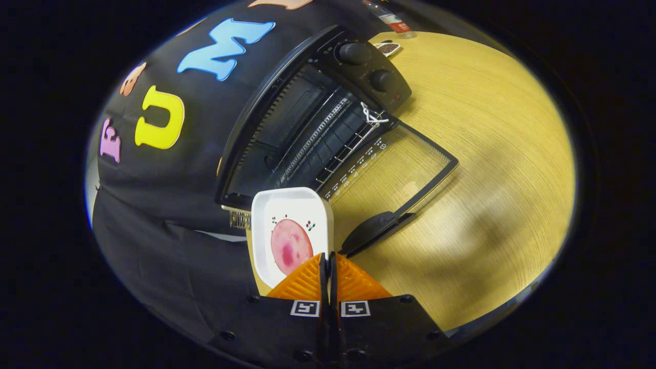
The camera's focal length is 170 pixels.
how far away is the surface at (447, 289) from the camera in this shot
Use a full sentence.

In this image, the depth of the surface at (447, 289) is roughly 13.1 centimeters.

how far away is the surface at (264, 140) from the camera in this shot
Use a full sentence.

In this image, the depth of the surface at (264, 140) is roughly 39.1 centimeters.

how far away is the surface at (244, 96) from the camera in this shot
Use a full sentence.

In this image, the depth of the surface at (244, 96) is roughly 45.7 centimeters.

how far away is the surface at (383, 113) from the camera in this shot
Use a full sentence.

In this image, the depth of the surface at (383, 113) is roughly 20.1 centimeters.

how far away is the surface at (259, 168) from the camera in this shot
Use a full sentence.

In this image, the depth of the surface at (259, 168) is roughly 32.7 centimeters.

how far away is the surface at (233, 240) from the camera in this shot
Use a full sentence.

In this image, the depth of the surface at (233, 240) is roughly 84.2 centimeters.

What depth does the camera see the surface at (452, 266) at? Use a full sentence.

The distance between the lens and the surface at (452, 266) is 13.9 centimeters.

